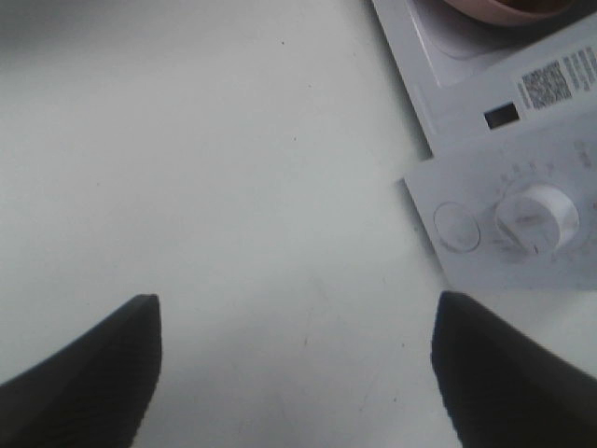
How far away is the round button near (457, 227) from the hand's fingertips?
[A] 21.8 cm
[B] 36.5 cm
A
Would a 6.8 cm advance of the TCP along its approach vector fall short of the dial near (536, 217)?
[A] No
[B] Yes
B
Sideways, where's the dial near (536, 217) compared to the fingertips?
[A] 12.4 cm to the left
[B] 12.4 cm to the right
B
